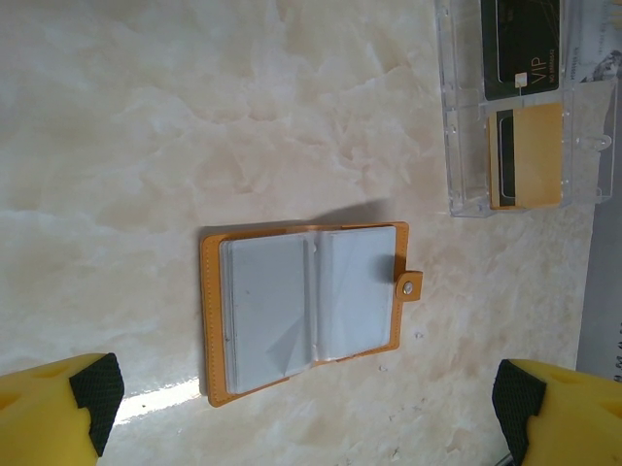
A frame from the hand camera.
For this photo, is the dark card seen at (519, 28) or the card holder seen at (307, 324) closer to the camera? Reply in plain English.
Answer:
Comparing the dark card seen at (519, 28) with the card holder seen at (307, 324), the nearer to the camera is the card holder.
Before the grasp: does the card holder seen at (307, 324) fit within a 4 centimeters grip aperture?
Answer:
No.
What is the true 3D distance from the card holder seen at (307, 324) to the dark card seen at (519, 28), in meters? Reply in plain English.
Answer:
Measured in 3D, the distance from the card holder seen at (307, 324) to the dark card seen at (519, 28) is 0.289 meters.
